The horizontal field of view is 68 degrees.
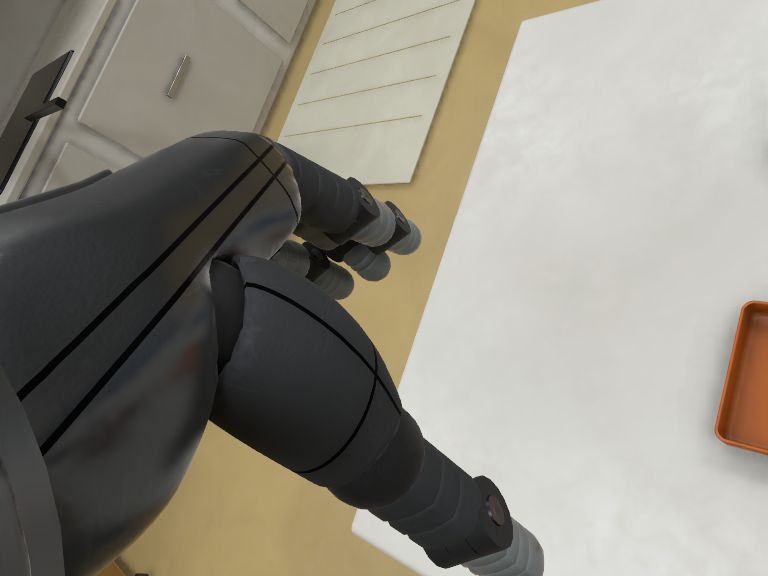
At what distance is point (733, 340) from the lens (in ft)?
1.75

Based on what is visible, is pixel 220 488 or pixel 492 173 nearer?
pixel 492 173

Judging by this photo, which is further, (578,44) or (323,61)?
(323,61)

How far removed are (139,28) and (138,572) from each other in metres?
2.31

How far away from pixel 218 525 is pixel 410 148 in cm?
156.3

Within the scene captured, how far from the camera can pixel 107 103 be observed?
2.46m

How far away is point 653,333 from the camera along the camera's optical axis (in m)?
0.58

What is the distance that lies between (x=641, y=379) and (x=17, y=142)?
2.72m

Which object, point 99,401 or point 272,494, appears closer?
point 99,401

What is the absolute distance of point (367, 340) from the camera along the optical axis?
9.0 cm

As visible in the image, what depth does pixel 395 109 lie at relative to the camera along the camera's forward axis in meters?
2.30

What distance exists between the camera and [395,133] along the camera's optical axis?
2.24 metres

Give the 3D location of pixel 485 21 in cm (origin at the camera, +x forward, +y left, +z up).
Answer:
(215.9, -38.5, 101.2)

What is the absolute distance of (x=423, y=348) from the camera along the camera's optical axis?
77.1 centimetres

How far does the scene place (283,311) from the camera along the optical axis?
0.08m

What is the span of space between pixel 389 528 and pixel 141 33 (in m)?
2.56

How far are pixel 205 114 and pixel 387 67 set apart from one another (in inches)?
37.24

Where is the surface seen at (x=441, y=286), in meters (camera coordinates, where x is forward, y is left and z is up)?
(0.791, -0.080, 0.002)

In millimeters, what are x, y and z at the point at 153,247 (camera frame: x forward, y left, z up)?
(68, 28, 5)

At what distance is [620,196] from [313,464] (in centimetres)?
65.8

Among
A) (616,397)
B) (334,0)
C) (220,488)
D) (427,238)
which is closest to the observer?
(616,397)

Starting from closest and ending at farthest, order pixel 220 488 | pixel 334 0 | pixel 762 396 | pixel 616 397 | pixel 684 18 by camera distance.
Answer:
pixel 762 396
pixel 616 397
pixel 684 18
pixel 220 488
pixel 334 0

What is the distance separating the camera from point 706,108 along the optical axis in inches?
25.00
